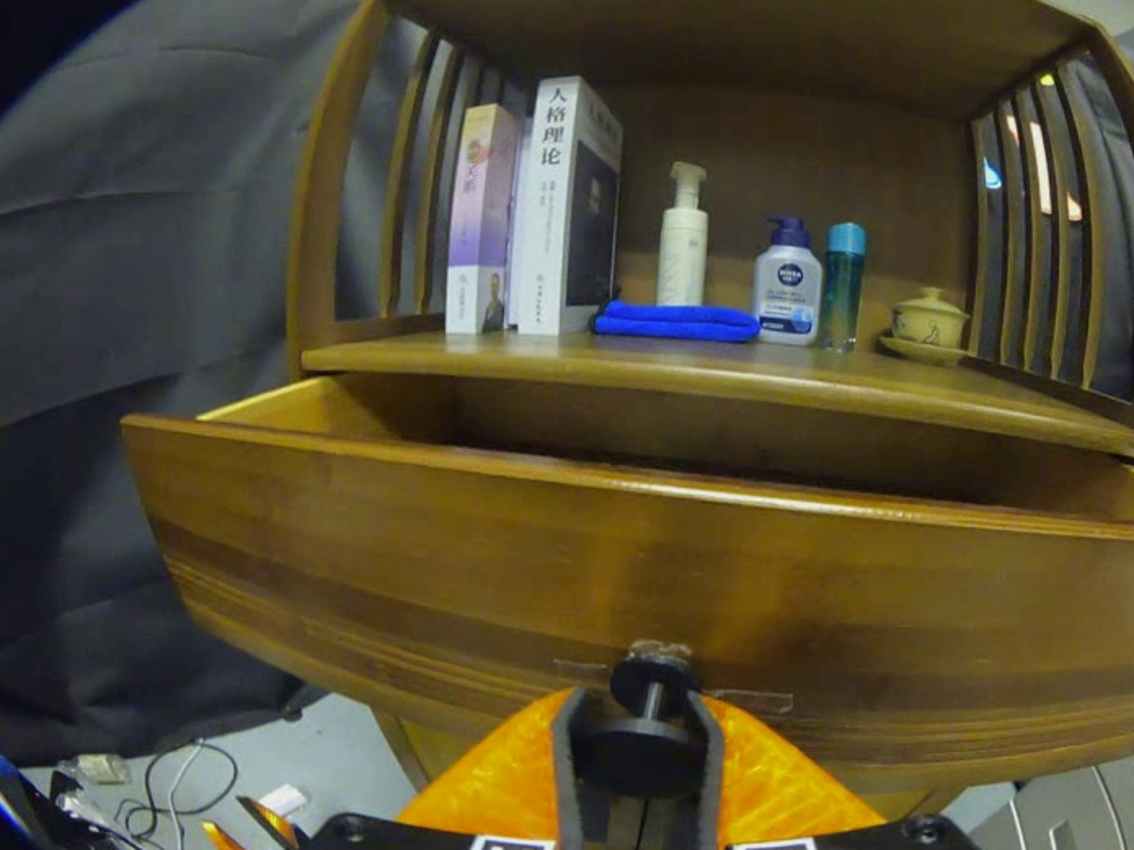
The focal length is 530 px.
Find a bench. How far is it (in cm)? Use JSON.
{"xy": [736, 369], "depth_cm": 25.3}
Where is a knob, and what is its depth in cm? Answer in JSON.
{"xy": [650, 682], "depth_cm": 13.2}
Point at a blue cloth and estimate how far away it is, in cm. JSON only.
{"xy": [674, 320], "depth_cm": 40.9}
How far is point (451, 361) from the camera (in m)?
0.271
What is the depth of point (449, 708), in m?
0.165
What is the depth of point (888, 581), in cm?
12.5
